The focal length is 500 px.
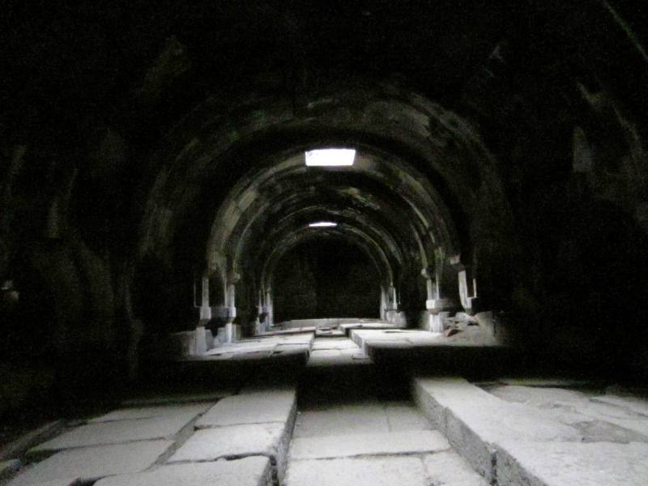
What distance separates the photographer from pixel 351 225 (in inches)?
556

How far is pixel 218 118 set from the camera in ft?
17.8

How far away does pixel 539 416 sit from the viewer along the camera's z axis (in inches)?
102

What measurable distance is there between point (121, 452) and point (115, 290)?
257 centimetres

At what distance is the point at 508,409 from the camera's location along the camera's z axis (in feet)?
9.01

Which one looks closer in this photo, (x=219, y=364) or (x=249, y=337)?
(x=219, y=364)

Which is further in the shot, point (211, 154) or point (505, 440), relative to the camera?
point (211, 154)

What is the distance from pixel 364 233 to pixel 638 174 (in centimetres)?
1106

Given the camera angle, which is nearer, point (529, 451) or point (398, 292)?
point (529, 451)

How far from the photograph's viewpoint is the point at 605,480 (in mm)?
1645

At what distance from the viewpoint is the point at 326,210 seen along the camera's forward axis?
1255 centimetres

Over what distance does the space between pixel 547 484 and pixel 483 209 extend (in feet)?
16.0

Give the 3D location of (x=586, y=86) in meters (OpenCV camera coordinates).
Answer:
(1.90, -1.13, 3.62)

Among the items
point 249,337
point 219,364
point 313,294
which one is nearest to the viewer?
point 219,364

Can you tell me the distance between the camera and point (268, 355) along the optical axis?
240 inches

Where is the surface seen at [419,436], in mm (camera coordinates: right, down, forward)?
(597, 1201, 3117)

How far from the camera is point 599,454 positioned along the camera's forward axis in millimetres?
1920

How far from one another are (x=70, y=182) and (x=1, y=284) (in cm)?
93

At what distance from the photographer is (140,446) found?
2.42 m

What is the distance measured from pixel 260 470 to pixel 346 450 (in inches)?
39.6

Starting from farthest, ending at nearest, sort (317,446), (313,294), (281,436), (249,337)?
1. (313,294)
2. (249,337)
3. (317,446)
4. (281,436)

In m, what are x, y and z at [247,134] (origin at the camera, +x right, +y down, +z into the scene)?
(-0.96, -1.36, 6.32)

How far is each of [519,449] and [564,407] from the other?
3.87 ft
